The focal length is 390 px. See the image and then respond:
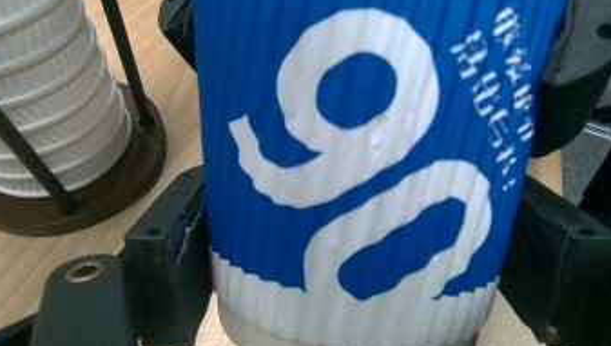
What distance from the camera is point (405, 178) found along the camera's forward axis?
0.182 feet

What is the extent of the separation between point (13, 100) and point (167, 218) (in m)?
0.123

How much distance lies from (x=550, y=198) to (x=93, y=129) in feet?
0.617

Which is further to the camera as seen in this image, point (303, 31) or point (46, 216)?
point (46, 216)

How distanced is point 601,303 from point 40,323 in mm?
85

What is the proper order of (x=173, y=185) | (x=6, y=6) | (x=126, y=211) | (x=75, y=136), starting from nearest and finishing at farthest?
(x=173, y=185)
(x=6, y=6)
(x=75, y=136)
(x=126, y=211)

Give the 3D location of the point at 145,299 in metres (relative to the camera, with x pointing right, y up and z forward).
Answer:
(-0.027, -0.021, 0.067)

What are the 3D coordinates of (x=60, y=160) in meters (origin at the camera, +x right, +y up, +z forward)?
(-0.113, 0.006, 0.181)

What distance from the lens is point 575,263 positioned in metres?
0.065

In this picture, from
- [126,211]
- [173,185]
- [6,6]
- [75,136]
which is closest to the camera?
[173,185]

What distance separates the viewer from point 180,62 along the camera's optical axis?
0.930ft

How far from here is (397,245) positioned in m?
0.059

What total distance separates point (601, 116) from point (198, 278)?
133.5cm

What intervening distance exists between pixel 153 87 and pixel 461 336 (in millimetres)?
252

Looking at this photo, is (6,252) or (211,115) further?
(6,252)

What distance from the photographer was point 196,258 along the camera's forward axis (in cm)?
7.4

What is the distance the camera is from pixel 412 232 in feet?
0.192

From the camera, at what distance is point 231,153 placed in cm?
6.1

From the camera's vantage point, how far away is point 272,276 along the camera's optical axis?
0.211 ft

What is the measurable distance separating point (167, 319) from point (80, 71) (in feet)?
0.468

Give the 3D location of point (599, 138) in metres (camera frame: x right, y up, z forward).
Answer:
(0.848, 0.100, 1.122)

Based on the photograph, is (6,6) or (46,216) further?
(46,216)

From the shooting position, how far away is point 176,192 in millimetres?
80
